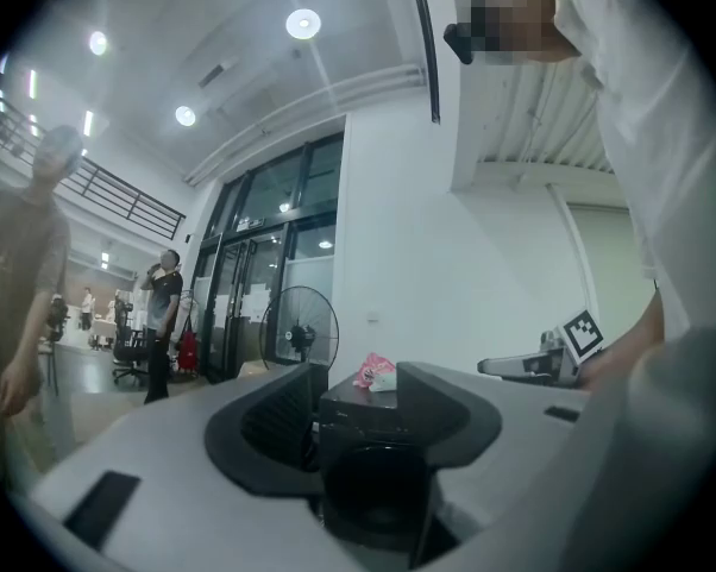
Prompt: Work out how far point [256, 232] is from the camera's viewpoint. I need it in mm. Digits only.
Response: 2540

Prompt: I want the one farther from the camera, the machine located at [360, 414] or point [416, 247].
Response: point [416, 247]

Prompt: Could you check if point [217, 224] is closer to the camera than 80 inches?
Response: no

